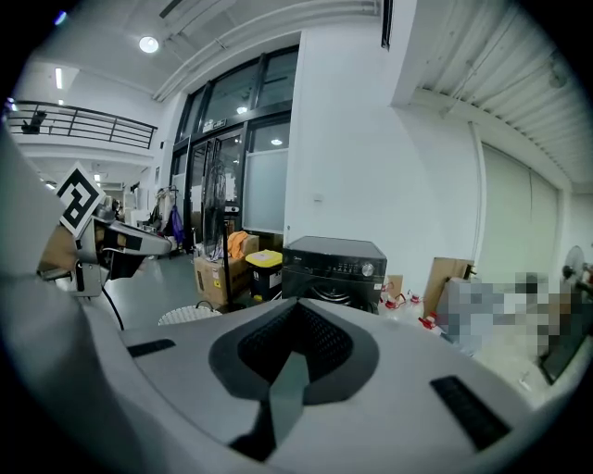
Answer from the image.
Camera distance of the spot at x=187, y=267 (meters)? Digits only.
2.15
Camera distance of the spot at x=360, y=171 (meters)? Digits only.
1.28
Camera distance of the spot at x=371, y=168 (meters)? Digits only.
1.24
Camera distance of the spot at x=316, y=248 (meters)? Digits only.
0.83
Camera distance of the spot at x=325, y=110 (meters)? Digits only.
1.28
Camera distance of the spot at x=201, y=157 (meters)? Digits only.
2.42
